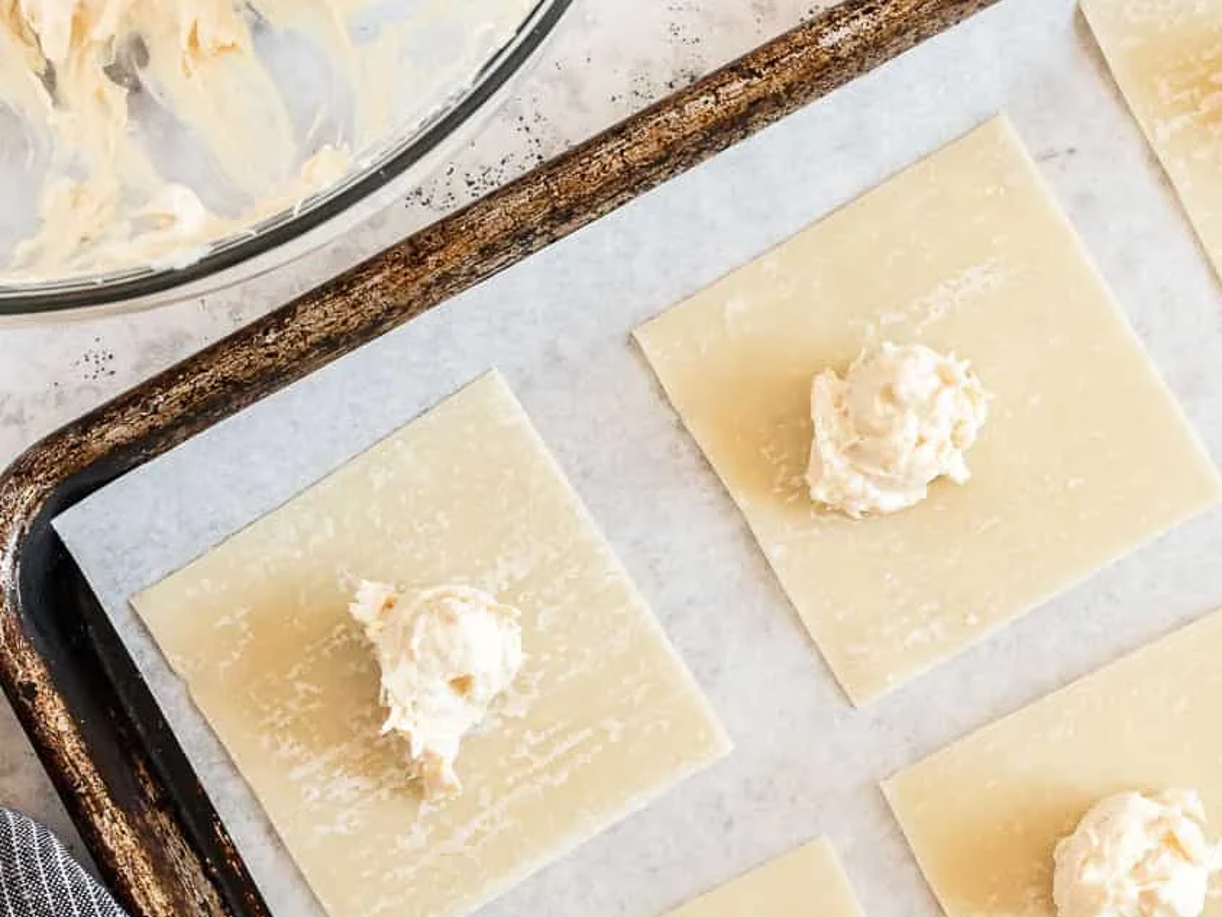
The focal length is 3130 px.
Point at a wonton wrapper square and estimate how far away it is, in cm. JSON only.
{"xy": [332, 687], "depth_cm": 61.1}
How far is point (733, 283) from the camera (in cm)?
61.0
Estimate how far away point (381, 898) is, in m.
0.61
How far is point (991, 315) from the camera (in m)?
0.61
